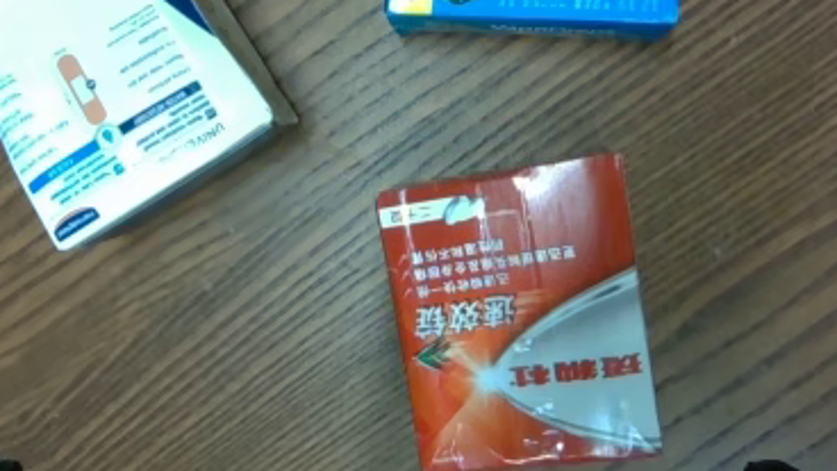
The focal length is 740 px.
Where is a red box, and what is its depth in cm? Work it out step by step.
Position in the image: (506, 244)
Opposite edges: (498, 175), (542, 463)
Span in pixels = √((542 − 498)² + (463 − 175)²) = 291 px
Real span ≈ 8.5 cm
Distance = focal length × real span ÷ span in pixels = 740 × 8.5 ÷ 291 = 21.6 cm
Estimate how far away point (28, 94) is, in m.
0.222
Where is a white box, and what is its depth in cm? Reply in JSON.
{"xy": [71, 7], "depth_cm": 22.0}
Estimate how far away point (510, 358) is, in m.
0.214
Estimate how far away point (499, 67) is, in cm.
23.8
